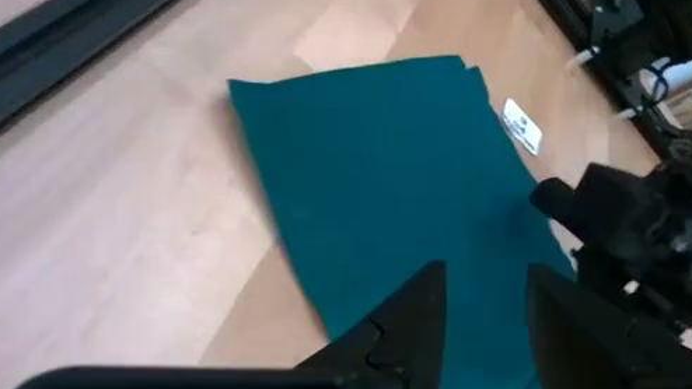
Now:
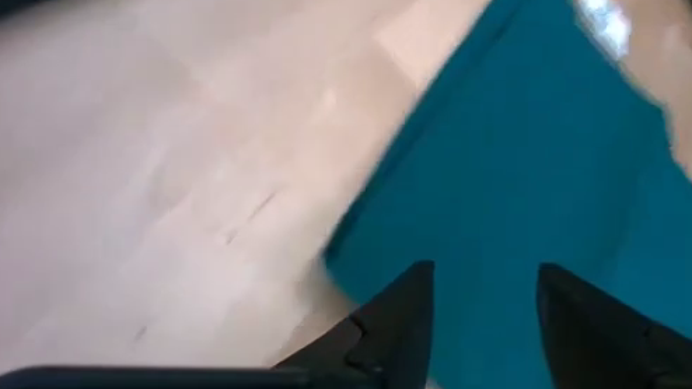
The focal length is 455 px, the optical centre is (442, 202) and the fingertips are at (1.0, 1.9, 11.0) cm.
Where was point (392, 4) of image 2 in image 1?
[303, 27]
